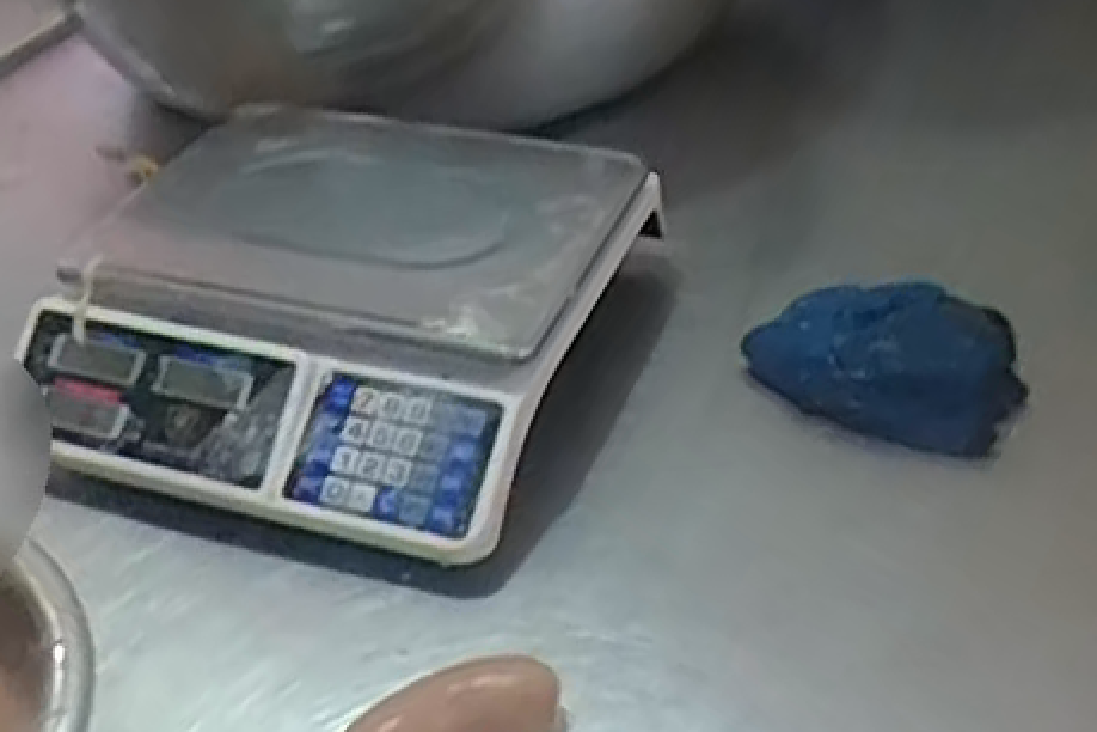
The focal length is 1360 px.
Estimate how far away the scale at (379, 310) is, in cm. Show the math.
Opposite edges: (52, 460), (657, 177)
Real size ≈ 42.6 cm
Size in pixels = √((657 − 52)² + (460 − 177)²) = 668 px
Distance from the camera = focal length × real size / size in pixels = 1360 × 42.6 / 668 = 86.7 cm
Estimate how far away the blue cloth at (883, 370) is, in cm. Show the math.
Opposite edges: (756, 326), (1023, 406)
Real size ≈ 17.9 cm
Size in pixels = √((1023 − 756)² + (406 − 326)²) = 279 px
Distance from the camera = focal length × real size / size in pixels = 1360 × 17.9 / 279 = 87.3 cm
